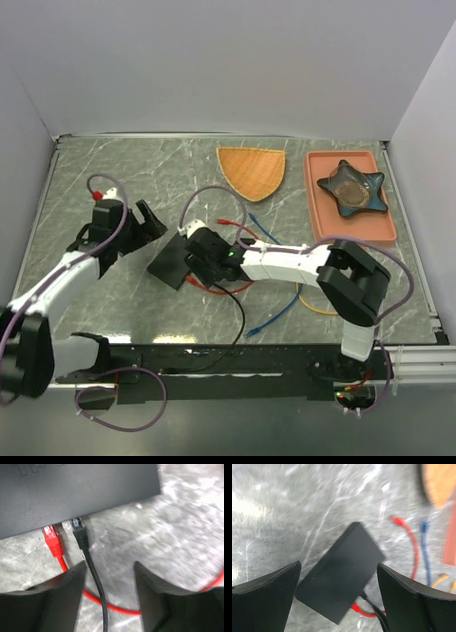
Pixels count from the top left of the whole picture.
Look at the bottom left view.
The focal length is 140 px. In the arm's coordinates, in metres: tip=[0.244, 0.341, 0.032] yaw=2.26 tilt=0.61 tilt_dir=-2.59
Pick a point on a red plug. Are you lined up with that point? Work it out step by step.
Red plug: pixel (51, 541)
Where the gripper would land if lowered vertically: (108, 558)
Error right in the image ~ -0.058 m
Error up in the image ~ 0.027 m
Image right, in the arm's axes = (cos(yaw), sin(yaw)) = (cos(2.26), sin(2.26)) = (-0.636, 0.772)
Image up, in the arm's axes = (-sin(yaw), cos(yaw)) = (-0.772, -0.636)
Move = error right * image right + error up * image up = -0.058 * (-0.636, 0.772) + 0.027 * (-0.772, -0.636) = (0.016, -0.062) m
Target = tip + move = (0.244, 0.341) + (0.016, -0.062) = (0.260, 0.279) m
Length of the move = sqrt(0.016**2 + (-0.062)**2) = 0.064 m
Lined up (within 0.02 m)? 0.064 >= 0.02, so no
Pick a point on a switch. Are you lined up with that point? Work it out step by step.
Switch: pixel (77, 492)
Where the gripper would land if lowered vertically: (108, 558)
Error right in the image ~ -0.028 m
Error up in the image ~ 0.072 m
Image right, in the arm's axes = (cos(yaw), sin(yaw)) = (cos(2.26), sin(2.26)) = (-0.636, 0.772)
Image up, in the arm's axes = (-sin(yaw), cos(yaw)) = (-0.772, -0.636)
Move = error right * image right + error up * image up = -0.028 * (-0.636, 0.772) + 0.072 * (-0.772, -0.636) = (-0.038, -0.067) m
Target = tip + move = (0.244, 0.341) + (-0.038, -0.067) = (0.206, 0.274) m
Length of the move = sqrt((-0.038)**2 + (-0.067)**2) = 0.077 m
Lined up (within 0.02 m)? 0.077 >= 0.02, so no
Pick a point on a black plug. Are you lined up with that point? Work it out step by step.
Black plug: pixel (79, 532)
Where the gripper would land if lowered vertically: (108, 558)
Error right in the image ~ -0.030 m
Error up in the image ~ 0.034 m
Image right, in the arm's axes = (cos(yaw), sin(yaw)) = (cos(2.26), sin(2.26)) = (-0.636, 0.772)
Image up, in the arm's axes = (-sin(yaw), cos(yaw)) = (-0.772, -0.636)
Move = error right * image right + error up * image up = -0.030 * (-0.636, 0.772) + 0.034 * (-0.772, -0.636) = (-0.007, -0.045) m
Target = tip + move = (0.244, 0.341) + (-0.007, -0.045) = (0.237, 0.296) m
Length of the move = sqrt((-0.007)**2 + (-0.045)**2) = 0.046 m
Lined up (within 0.02 m)? 0.046 >= 0.02, so no
